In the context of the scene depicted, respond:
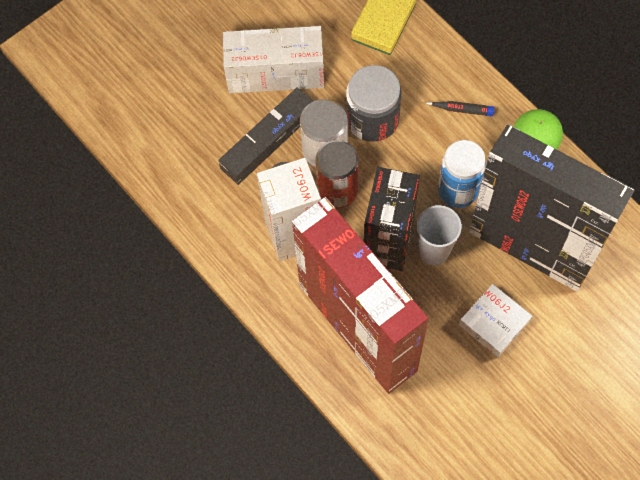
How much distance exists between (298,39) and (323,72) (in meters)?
0.07

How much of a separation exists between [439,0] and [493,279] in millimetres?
1416

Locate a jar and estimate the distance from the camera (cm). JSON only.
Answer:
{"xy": [373, 103], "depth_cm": 188.1}

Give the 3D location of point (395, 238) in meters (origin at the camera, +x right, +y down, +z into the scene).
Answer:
(0.111, -0.002, 1.774)

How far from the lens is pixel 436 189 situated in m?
1.95

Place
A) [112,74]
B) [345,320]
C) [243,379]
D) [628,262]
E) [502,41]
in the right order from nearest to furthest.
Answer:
[345,320] → [628,262] → [112,74] → [243,379] → [502,41]

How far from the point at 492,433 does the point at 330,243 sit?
41.6cm

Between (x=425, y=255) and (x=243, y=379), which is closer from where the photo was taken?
(x=425, y=255)

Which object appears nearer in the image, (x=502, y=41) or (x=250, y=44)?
(x=250, y=44)

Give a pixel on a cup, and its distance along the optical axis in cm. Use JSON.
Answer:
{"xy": [437, 232], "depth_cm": 189.3}

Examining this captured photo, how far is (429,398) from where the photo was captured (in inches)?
71.90

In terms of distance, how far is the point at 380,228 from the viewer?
1.75 metres

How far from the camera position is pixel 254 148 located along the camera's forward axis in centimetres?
194.1

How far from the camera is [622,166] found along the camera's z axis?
9.687ft

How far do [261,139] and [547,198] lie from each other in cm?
50.8

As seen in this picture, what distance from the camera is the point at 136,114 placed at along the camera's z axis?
201.0 centimetres

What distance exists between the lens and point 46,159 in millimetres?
2993

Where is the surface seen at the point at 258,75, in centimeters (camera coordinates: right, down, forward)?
(-10.0, -26.8, 196.8)

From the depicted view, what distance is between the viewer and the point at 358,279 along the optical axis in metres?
1.60
